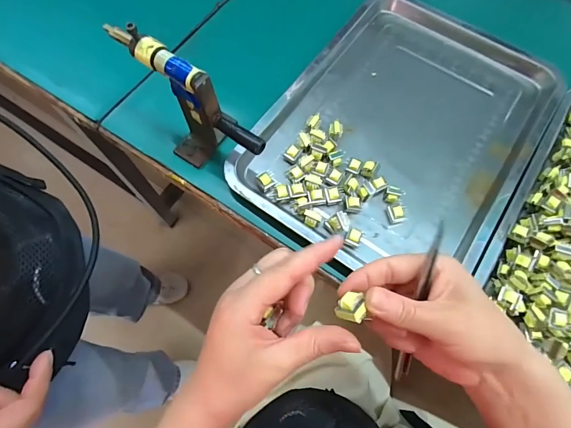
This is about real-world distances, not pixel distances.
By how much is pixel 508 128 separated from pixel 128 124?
48.3cm

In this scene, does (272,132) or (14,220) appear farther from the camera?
(272,132)

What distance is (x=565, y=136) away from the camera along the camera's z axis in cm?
44.5

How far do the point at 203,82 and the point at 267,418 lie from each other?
39.7 centimetres

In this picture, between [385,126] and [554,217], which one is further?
[385,126]

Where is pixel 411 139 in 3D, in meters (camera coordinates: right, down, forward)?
(0.165, -0.098, 0.462)

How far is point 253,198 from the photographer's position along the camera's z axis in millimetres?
397

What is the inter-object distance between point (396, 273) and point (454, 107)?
321mm

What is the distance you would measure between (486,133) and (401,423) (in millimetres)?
410

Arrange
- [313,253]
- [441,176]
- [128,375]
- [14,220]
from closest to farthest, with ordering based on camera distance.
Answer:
[313,253] < [14,220] < [441,176] < [128,375]

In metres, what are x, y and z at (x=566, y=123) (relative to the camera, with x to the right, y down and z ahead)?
(0.360, -0.117, 0.450)

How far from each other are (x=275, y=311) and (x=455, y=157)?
31.9 centimetres

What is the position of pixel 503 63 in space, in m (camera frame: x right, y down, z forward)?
(0.305, -0.210, 0.491)

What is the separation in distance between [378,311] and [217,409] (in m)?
0.121

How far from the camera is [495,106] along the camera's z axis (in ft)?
1.529

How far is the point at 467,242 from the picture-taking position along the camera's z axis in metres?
0.390

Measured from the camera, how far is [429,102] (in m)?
0.475

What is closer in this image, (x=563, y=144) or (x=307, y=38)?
(x=563, y=144)

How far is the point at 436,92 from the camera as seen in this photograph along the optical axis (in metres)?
0.481

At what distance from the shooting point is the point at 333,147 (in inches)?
16.79

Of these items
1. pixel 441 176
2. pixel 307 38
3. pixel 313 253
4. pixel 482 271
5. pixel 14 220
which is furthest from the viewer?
pixel 307 38

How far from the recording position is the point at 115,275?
0.671 meters

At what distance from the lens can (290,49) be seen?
2.302ft
